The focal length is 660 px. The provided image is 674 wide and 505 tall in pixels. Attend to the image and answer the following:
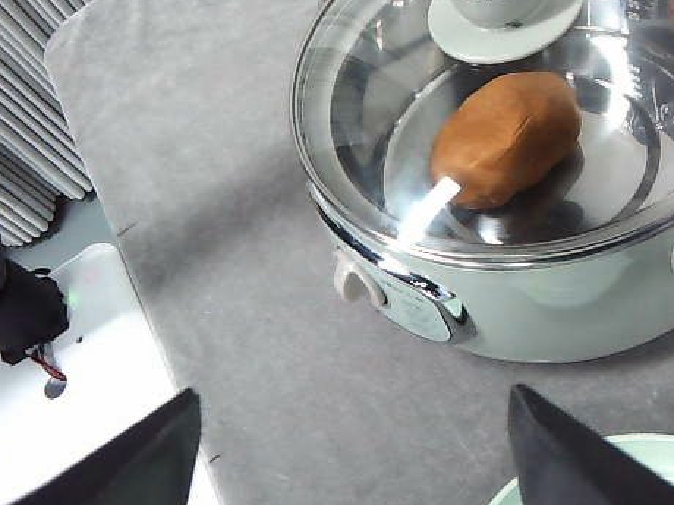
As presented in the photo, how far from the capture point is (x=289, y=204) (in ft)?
1.667

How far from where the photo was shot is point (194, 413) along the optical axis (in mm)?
119

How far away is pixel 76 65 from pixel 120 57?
0.185ft

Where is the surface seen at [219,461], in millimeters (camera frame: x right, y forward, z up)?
(-75, 428, -134)

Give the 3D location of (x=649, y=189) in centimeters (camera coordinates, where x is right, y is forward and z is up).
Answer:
(17.8, 37.4, 3.6)

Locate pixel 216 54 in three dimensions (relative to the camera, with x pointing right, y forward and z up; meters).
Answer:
(-0.113, 0.625, 0.186)

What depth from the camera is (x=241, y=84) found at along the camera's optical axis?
1.947 ft

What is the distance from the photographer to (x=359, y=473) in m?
0.392

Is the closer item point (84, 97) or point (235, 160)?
point (235, 160)

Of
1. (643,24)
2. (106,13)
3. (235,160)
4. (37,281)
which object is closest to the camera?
(643,24)

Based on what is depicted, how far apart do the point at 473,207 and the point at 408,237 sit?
0.284 ft

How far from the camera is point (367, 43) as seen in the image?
1.306ft

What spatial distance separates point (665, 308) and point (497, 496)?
124 mm

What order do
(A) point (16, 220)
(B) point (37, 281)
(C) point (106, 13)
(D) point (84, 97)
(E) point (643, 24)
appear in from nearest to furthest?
(E) point (643, 24) < (B) point (37, 281) < (D) point (84, 97) < (C) point (106, 13) < (A) point (16, 220)

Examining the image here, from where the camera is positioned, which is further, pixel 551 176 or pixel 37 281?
pixel 37 281

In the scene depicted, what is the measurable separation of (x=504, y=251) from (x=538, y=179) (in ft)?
0.373

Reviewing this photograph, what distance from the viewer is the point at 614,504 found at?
8.3 centimetres

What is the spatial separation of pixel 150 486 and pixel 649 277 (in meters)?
0.246

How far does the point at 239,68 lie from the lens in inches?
23.84

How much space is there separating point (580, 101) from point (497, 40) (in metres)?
0.145

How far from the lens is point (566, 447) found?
9.9 centimetres

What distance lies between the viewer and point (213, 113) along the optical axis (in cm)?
58.8

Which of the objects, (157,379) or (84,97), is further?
(84,97)
